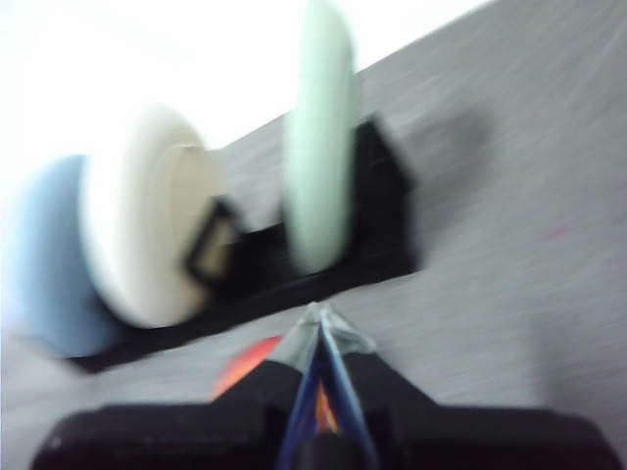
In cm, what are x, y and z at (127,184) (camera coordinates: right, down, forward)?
(-13.4, -3.4, 30.7)

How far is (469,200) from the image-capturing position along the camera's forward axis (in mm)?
342

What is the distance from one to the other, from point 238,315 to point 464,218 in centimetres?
20.8

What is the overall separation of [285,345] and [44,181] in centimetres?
35.8

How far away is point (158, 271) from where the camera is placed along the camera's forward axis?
331mm

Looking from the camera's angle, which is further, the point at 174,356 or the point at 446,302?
the point at 174,356

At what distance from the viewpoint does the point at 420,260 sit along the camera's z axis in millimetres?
323

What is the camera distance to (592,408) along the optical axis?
0.637 ft

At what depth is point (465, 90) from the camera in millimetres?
478

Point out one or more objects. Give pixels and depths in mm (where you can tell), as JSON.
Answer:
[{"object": "apple", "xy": [246, 365]}, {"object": "blue plate", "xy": [49, 255], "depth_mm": 369}]

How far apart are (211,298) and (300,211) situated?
0.183 metres

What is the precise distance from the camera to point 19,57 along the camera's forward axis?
811 millimetres

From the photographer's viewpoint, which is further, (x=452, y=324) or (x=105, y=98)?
(x=105, y=98)

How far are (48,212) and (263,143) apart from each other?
17.08 inches

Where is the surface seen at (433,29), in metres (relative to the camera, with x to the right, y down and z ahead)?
(0.173, -0.316, 0.686)

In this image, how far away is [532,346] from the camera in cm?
23.0

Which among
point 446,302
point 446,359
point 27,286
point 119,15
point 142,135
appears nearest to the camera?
point 446,359

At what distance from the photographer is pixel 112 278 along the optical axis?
0.310 meters
